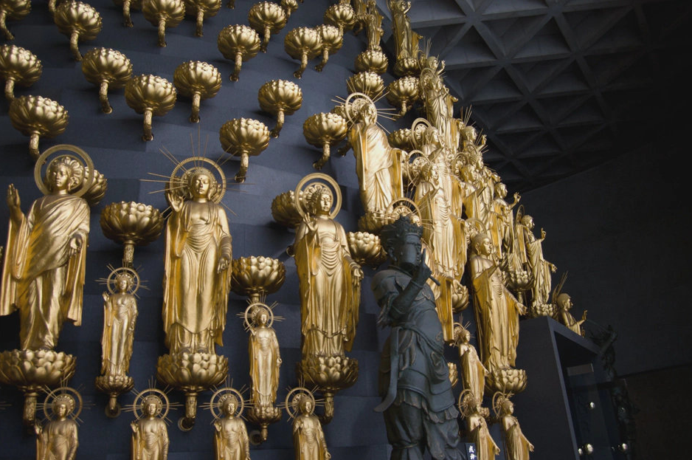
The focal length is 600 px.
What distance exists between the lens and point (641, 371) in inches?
460

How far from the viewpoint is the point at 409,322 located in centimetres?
430

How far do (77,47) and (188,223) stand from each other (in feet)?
8.47

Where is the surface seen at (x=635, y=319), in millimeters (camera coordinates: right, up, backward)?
(5824, -1795, -12103)

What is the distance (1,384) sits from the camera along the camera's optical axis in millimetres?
4626

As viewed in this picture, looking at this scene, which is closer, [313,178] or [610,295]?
[313,178]

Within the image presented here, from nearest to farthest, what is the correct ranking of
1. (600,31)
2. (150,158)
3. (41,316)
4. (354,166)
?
(41,316), (150,158), (354,166), (600,31)

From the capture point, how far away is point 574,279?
44.1ft

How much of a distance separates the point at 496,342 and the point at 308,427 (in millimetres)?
2925

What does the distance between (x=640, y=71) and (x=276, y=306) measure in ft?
32.9

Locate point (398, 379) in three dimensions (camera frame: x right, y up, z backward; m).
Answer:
(0.36, -1.03, -4.15)

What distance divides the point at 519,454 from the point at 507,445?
0.14 metres

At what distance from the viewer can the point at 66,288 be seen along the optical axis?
4813mm

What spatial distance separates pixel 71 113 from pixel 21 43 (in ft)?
3.70

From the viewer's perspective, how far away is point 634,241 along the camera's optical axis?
500 inches

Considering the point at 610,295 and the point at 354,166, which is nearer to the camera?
the point at 354,166

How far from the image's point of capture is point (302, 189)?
6347mm

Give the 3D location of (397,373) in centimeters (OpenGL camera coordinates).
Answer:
(35, -98, -410)

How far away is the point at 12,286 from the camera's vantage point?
470 centimetres

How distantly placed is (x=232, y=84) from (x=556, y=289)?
21.3ft

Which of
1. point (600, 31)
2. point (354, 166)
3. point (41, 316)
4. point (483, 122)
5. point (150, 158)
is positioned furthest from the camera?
point (483, 122)

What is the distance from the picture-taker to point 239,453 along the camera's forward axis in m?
4.59

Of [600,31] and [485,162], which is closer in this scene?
[600,31]
